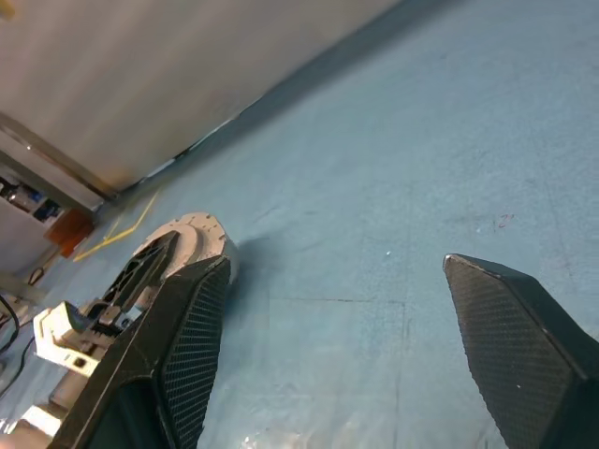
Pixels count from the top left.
Is the spot at pixel (477, 341) at a shallower depth than the housing seen at (191, 234)?
Yes.
Quick sanity check: the spot at pixel (542, 148) more than 40 cm out from the camera?
No.
Compute the depth of the spot at pixel (408, 51) in camera coordinates. Use cm. Roughly is fine.
38 cm.
If I'm looking through this camera, how far away is the spot at pixel (413, 198), in cm? Roughly is fine.
24 cm.
From this vantage point, how far off is the spot at pixel (197, 232), in cm? Roughly is fine.
30 cm.
Judging from the image, how far is the spot at pixel (327, 254) from the housing seen at (191, 234), in cm? Roughly is fine.
11 cm.
What is the distance between the camera and the spot at pixel (327, 254), in cm? Roughly is fine.
26 cm.
